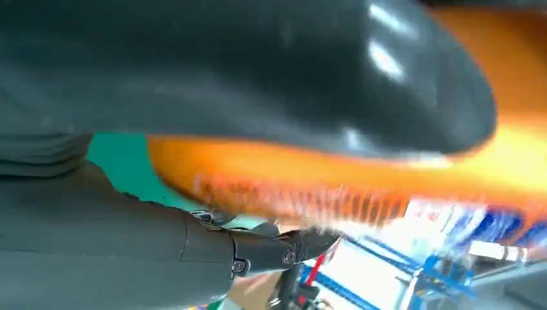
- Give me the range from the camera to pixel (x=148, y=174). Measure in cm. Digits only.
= 36.7
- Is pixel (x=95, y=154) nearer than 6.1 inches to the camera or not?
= No.
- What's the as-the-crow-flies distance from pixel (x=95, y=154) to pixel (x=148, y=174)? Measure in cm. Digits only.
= 8.4
